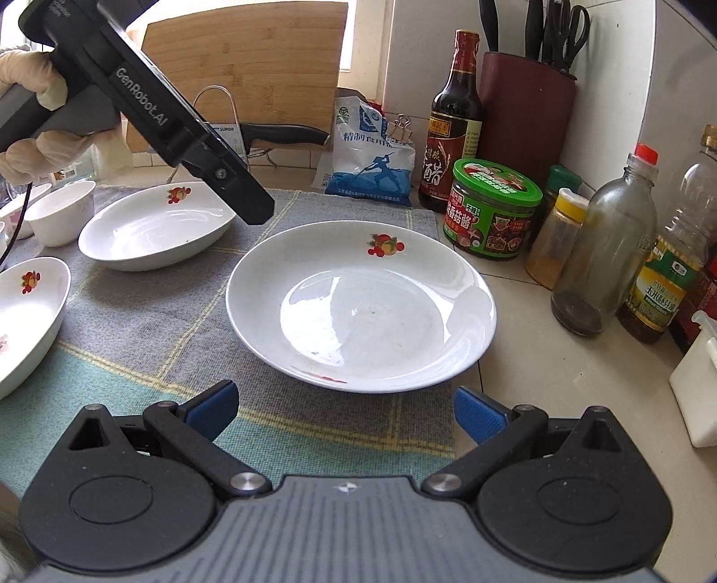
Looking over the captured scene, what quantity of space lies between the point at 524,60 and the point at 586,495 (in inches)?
16.78

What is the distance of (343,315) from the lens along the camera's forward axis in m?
0.239

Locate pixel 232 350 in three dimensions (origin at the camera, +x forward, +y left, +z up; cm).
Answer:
(21.1, 7.6, -2.7)

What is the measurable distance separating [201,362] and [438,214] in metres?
0.334

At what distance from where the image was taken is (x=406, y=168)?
39.5 cm

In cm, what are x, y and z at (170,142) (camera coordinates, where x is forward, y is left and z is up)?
(11.2, 7.3, 6.9)

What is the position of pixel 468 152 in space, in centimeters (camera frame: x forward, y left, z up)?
(35.2, -14.6, 18.8)

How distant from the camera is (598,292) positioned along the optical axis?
212mm

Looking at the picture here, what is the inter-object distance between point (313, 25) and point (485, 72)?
0.836ft

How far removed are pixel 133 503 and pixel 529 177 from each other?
1.490 feet

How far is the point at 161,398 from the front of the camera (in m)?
0.177

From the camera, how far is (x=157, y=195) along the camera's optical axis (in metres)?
0.354

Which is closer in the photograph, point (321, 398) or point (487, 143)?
point (321, 398)

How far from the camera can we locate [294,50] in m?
0.374

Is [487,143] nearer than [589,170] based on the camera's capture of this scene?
No

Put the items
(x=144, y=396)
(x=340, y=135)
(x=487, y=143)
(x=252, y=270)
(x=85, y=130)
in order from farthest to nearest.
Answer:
1. (x=340, y=135)
2. (x=487, y=143)
3. (x=252, y=270)
4. (x=144, y=396)
5. (x=85, y=130)

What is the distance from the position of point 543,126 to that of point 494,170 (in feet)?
0.319

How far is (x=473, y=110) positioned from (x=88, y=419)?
1.396ft

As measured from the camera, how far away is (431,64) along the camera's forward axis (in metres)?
0.380

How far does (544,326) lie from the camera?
0.825 feet

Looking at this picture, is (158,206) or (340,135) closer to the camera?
(158,206)

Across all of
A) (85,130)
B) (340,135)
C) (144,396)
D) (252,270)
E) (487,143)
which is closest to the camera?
(85,130)

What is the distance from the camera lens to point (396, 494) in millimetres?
53
